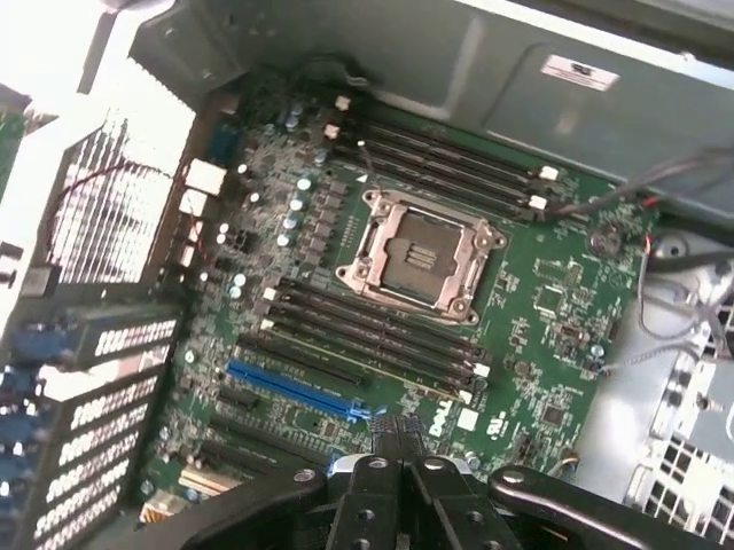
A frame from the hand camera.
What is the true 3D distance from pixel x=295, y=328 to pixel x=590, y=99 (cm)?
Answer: 22.1 cm.
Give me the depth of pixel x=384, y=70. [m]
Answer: 0.273 m.
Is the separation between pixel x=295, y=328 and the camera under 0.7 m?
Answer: Yep.
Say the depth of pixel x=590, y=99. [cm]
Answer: 21.8 cm.
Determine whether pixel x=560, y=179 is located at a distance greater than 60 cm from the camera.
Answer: Nope.
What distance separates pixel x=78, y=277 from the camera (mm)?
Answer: 225 mm.
